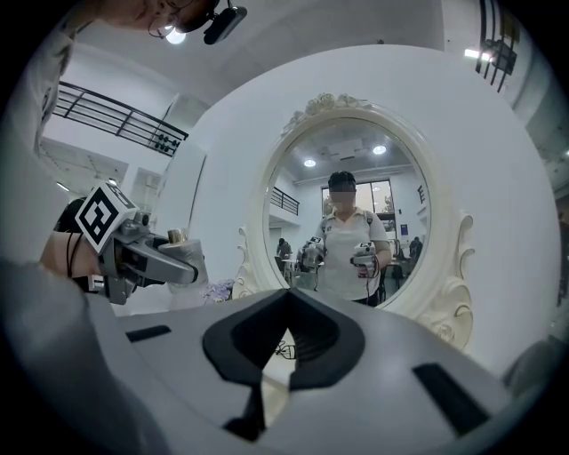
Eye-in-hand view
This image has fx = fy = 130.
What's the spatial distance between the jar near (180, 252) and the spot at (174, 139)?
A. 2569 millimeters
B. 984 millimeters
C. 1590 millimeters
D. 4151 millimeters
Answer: D
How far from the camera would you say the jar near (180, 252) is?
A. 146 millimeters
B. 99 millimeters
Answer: A
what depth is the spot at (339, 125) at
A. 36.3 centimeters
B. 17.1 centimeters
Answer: A
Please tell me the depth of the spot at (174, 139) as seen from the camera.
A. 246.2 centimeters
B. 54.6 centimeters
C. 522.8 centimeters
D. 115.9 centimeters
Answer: A
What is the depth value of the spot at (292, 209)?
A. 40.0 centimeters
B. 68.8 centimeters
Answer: A
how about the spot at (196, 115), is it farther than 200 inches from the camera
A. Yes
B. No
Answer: B
